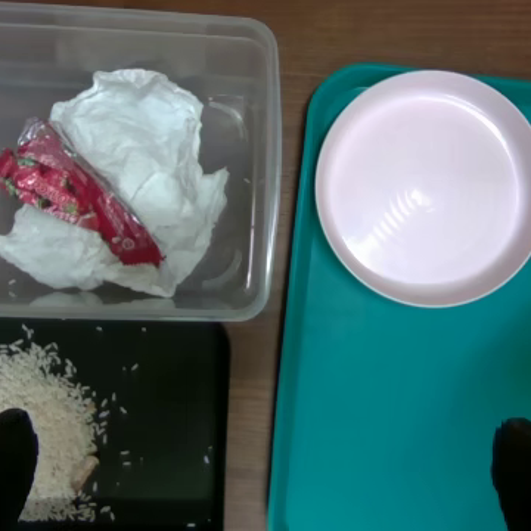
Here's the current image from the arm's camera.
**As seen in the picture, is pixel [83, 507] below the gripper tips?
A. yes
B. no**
A

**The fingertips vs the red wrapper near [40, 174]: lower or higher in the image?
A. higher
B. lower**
B

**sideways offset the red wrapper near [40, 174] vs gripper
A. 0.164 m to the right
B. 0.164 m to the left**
B

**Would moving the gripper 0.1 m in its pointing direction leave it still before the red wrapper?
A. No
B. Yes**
B

